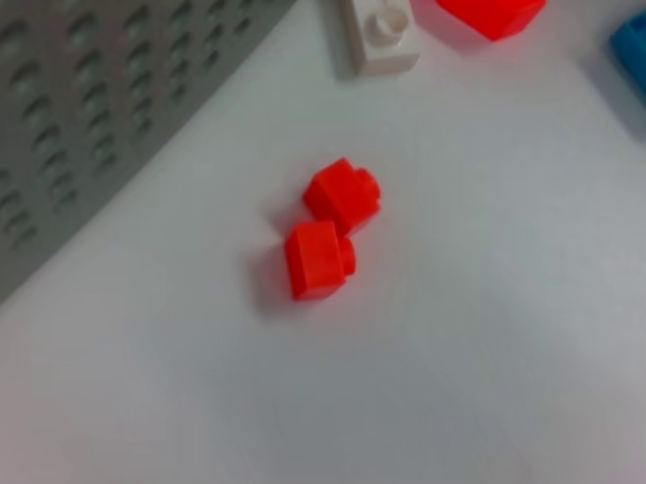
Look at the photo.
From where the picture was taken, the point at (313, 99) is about 0.21 m away.
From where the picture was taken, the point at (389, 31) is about 0.21 m away.
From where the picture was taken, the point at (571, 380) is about 0.21 m away.
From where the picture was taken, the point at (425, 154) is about 0.22 m away.
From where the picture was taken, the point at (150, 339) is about 0.19 m away.
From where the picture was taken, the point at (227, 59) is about 0.18 m away.
